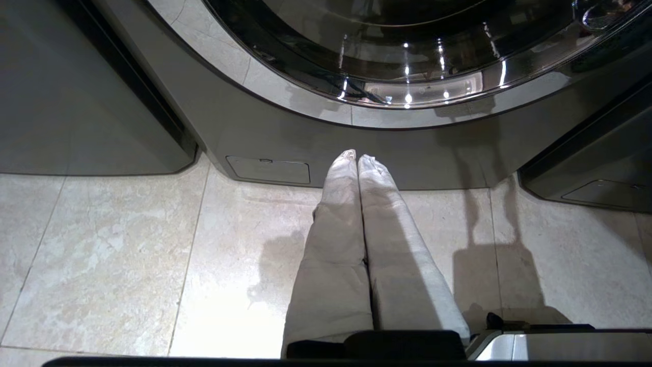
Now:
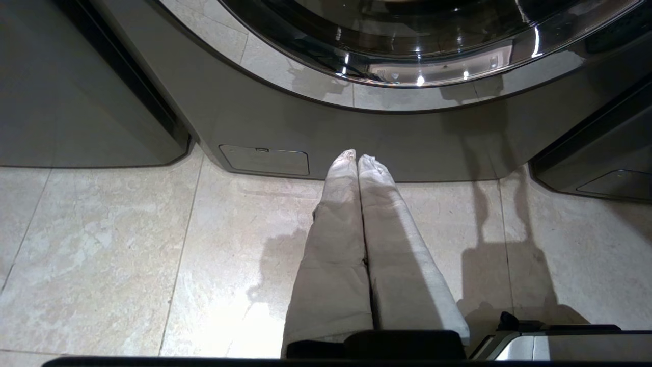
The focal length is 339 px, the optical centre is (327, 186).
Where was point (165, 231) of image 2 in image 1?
[174, 236]
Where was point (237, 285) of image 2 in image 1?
[242, 287]
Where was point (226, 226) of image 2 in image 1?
[232, 231]
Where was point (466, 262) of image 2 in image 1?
[458, 265]
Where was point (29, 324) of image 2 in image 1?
[47, 323]
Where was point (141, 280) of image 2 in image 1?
[151, 282]
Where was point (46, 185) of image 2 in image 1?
[61, 192]
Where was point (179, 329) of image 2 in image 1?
[187, 328]
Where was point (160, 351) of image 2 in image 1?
[169, 350]
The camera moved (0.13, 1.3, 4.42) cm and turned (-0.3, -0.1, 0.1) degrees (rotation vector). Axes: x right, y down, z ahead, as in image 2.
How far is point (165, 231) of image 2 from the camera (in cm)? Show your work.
Match in image 1: (174, 236)
Lens distortion: small
Corrected for the turn = (174, 236) rotated by (0.3, 0.1, -0.1) degrees = (175, 234)
Shift in x = 175 − 165 = 10 px
Pixels from centre = 175 − 327 = -152 px
Depth = (focal length × move right − pixels from centre × move ahead) ÷ shift = (339 × 0.13 − (-152) × 4.42) ÷ 10 = (44.07 − (-671.84)) ÷ 10 = 715.91 ÷ 10 = 71.6 cm
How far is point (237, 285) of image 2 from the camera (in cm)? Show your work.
Match in image 1: (242, 287)
Lens distortion: small
Corrected for the turn = (242, 287) rotated by (0.3, 0.1, -0.1) degrees = (243, 285)
Shift in x = 243 − 237 = 6 px, too small to triangulate
Depth ≈ 68.2 cm
